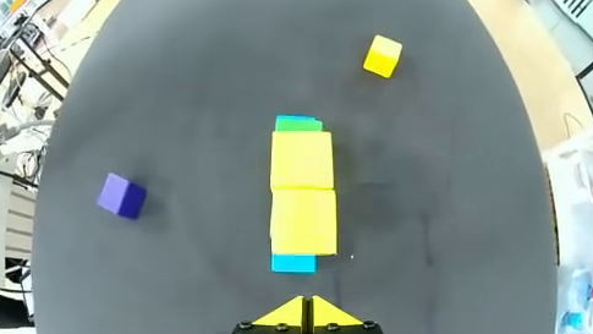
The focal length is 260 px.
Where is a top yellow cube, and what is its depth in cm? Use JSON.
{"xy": [302, 155], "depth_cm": 12.4}
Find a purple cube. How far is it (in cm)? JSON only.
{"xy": [122, 196], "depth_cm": 16.8}
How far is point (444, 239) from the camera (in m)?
0.21
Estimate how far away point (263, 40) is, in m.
0.25
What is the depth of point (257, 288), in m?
0.19
